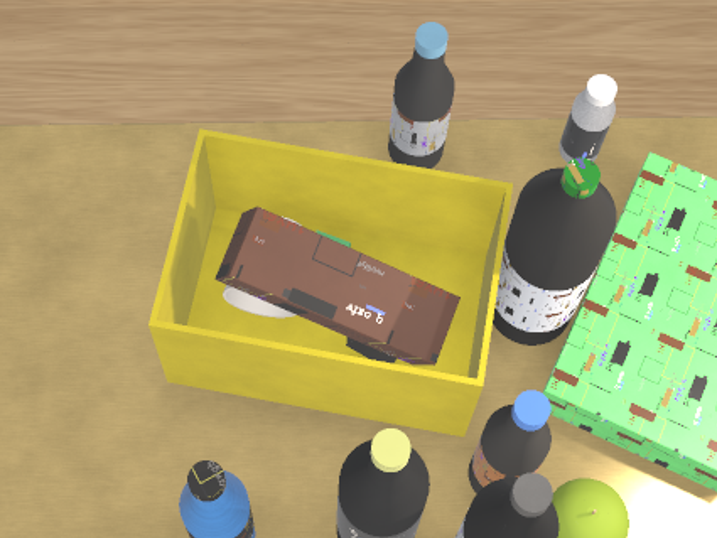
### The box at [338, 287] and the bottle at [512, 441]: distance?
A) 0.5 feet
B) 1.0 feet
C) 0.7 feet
C) 0.7 feet

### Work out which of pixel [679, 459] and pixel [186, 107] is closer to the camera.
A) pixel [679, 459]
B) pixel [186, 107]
A) pixel [679, 459]

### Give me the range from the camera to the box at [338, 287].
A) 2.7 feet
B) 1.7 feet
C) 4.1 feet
C) 4.1 feet

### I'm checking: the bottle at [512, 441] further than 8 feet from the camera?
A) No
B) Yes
A) No

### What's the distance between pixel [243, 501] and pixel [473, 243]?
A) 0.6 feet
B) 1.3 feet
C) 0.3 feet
B) 1.3 feet

